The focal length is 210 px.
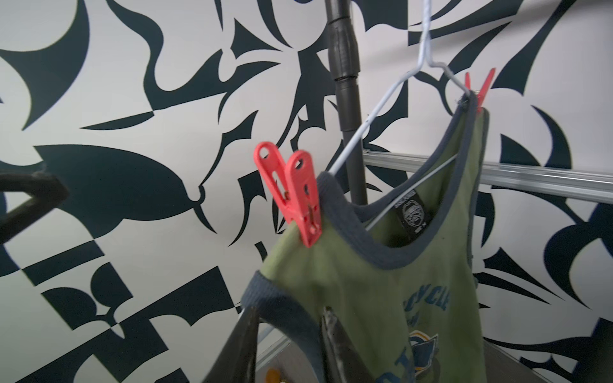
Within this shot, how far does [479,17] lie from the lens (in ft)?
1.11

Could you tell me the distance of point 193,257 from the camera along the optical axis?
0.48 meters

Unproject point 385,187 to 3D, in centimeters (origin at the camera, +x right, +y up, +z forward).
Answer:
(26.1, 1.4, 62.3)

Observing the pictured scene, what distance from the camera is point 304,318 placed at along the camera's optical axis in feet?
0.36

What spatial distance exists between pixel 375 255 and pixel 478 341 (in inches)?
11.23

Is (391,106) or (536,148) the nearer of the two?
(536,148)

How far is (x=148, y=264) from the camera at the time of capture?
43.3 centimetres

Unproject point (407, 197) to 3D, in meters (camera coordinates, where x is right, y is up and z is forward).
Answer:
(0.116, -0.004, 0.223)

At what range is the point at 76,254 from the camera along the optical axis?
36.8 cm

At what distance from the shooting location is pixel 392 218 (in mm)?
217

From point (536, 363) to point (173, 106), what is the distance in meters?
0.88

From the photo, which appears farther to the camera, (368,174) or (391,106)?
(368,174)

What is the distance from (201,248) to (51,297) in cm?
24.2

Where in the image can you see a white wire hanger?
(385, 100)

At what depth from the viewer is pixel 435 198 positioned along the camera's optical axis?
237 mm

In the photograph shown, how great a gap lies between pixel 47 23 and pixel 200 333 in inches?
23.77

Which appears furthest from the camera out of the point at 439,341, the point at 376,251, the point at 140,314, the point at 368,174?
the point at 368,174

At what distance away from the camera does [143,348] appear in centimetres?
46.8
